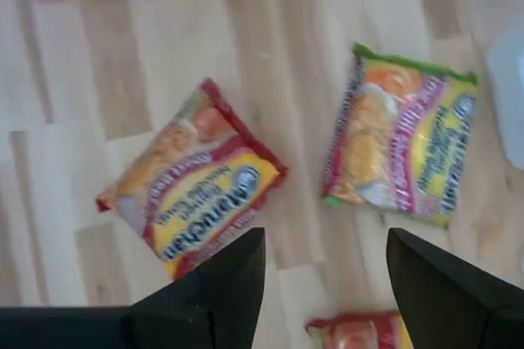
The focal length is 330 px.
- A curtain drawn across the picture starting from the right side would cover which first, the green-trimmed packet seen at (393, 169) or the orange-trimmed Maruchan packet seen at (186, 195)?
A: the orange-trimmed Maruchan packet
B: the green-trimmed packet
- B
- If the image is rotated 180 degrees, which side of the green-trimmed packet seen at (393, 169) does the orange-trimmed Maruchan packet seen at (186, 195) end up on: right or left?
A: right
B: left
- A
